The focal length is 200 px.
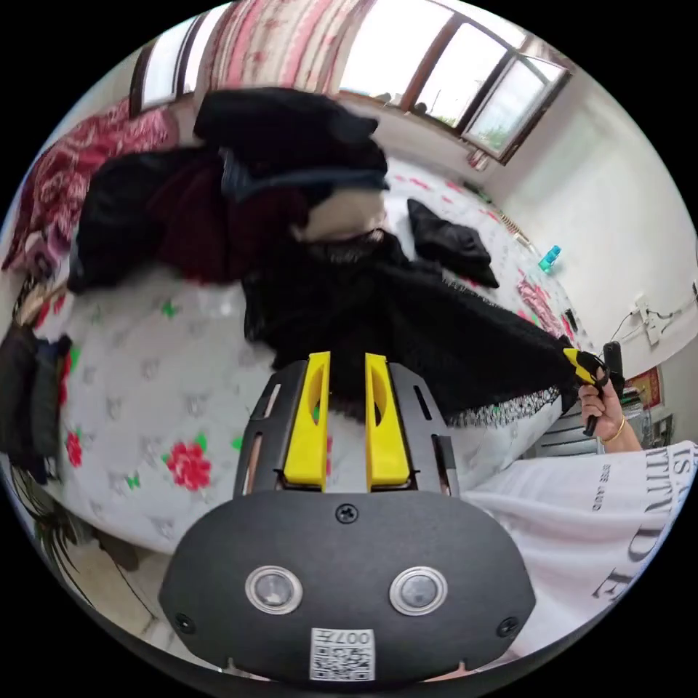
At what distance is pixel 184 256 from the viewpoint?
0.391m

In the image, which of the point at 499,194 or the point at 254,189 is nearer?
the point at 254,189

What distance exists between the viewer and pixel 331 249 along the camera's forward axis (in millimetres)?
554

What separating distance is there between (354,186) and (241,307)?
45.0 centimetres

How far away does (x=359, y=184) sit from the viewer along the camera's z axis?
457 millimetres

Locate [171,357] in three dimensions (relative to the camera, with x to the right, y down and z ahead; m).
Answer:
(-0.417, 0.008, 0.356)

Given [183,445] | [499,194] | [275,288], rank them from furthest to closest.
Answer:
[499,194]
[275,288]
[183,445]

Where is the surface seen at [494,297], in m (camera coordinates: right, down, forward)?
(0.653, -0.263, 0.796)

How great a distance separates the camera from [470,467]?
17.33 inches

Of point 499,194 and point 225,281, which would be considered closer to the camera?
point 225,281

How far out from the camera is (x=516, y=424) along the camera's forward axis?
0.548 meters

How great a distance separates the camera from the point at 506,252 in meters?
1.161

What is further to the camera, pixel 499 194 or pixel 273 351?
pixel 499 194

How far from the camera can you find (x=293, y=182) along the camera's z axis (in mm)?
387

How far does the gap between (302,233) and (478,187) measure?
286.5 centimetres

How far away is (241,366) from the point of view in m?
0.399

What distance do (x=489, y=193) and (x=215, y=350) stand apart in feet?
10.629

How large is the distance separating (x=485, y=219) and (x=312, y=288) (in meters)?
1.849

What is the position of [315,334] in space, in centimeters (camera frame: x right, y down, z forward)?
(-7.8, -3.9, 40.8)

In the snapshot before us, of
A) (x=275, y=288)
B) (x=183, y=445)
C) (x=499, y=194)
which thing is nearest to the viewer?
(x=183, y=445)

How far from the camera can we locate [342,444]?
0.396m

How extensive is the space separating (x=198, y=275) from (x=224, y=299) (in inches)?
4.73

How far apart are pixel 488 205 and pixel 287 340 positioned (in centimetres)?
278.7
